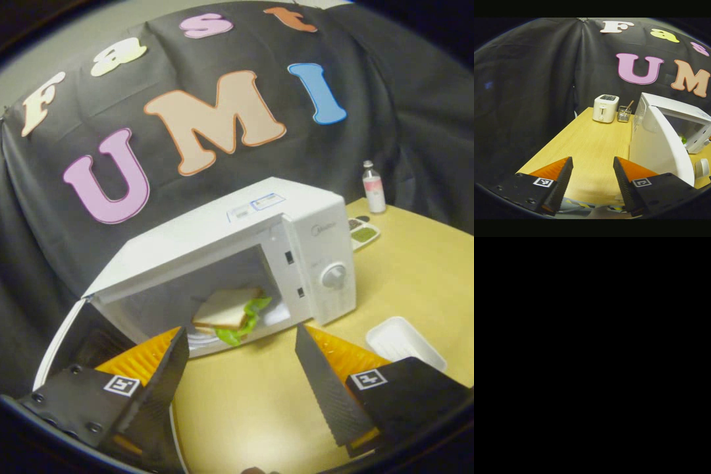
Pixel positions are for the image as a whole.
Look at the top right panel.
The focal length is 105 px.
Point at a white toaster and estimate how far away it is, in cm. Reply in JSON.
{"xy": [605, 108], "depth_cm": 56.4}
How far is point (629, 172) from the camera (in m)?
0.10
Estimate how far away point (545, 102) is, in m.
0.57
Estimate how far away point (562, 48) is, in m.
0.51
